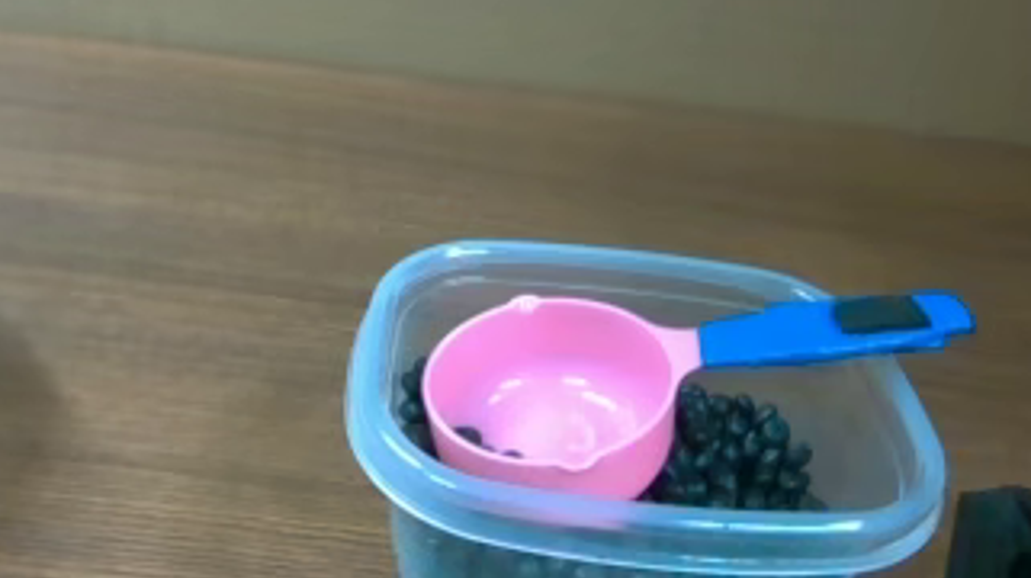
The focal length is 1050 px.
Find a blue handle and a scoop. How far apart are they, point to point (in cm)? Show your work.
Blue handle: at (843, 329), depth ≈ 30.0 cm
Scoop: at (557, 374), depth ≈ 32.9 cm
Difference across the image ≈ 8.2 cm
Depth difference = 32.9 - 30.0 = 2.9 cm
Distance = √(difference across the image² + depth difference²) = √(8.2² + 2.9²) = 8.7 cm
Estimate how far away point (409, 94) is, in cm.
60.6
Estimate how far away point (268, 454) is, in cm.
34.5
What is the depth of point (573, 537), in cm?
24.5
